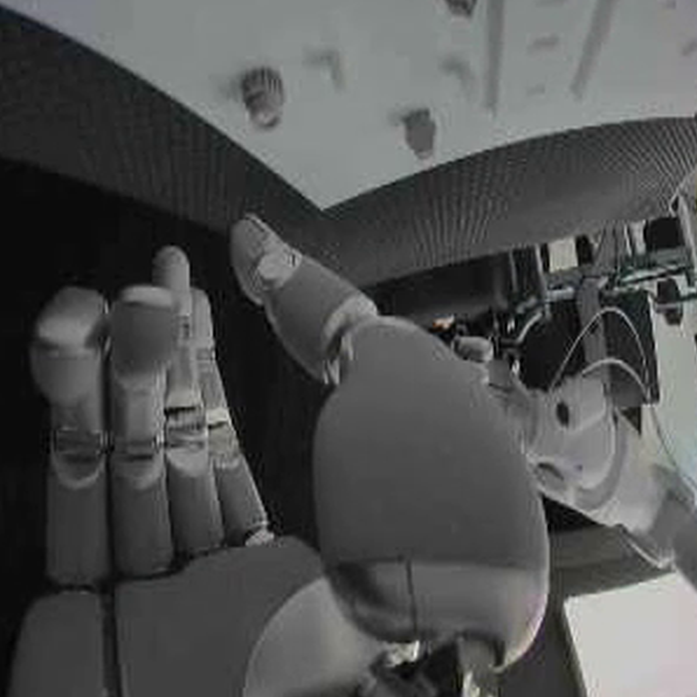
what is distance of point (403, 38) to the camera 13.4 centimeters
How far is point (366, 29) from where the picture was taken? 12.6 centimeters
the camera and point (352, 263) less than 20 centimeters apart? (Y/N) N
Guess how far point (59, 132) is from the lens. 11.2 centimeters
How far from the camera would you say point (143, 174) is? 18.2 centimeters
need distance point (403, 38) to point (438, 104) 6.2 centimeters
